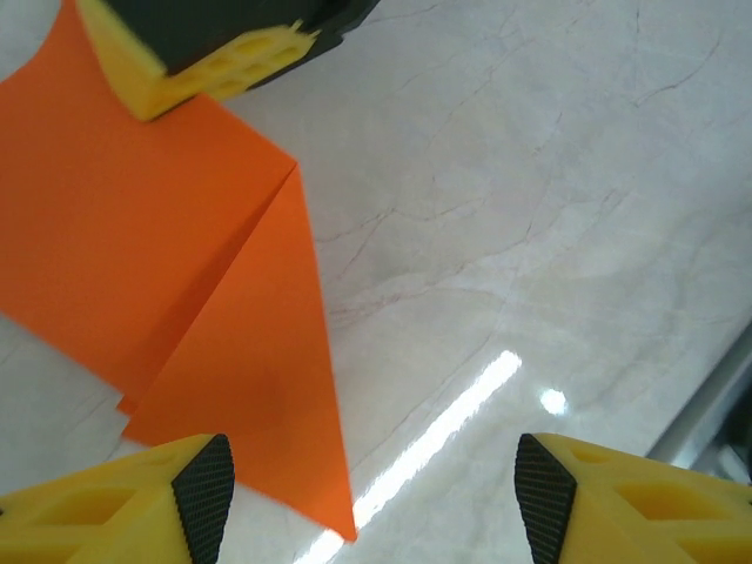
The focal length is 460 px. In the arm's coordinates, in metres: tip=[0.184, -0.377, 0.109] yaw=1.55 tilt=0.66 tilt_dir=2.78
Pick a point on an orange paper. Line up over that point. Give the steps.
Orange paper: pixel (158, 259)
Spot straight below the gripper: (322, 418)
Error right in the picture ≈ -0.056 m
Error up in the picture ≈ 0.055 m
Picture right, in the arm's axes = (cos(yaw), sin(yaw)) = (cos(1.55), sin(1.55)) = (0.021, 1.000)
Picture up, in the arm's axes = (-sin(yaw), cos(yaw)) = (-1.000, 0.021)
Move = error right · picture right + error up · picture up = -0.056 · (0.021, 1.000) + 0.055 · (-1.000, 0.021) = (-0.056, -0.055) m
New position = tip + move = (0.184, -0.377) + (-0.056, -0.055) = (0.128, -0.432) m
Distance to move = √((-0.056)² + (-0.055)²) = 0.078 m
Lined up to begin with (within 0.02 m)? 0.078 ≥ 0.02, so no
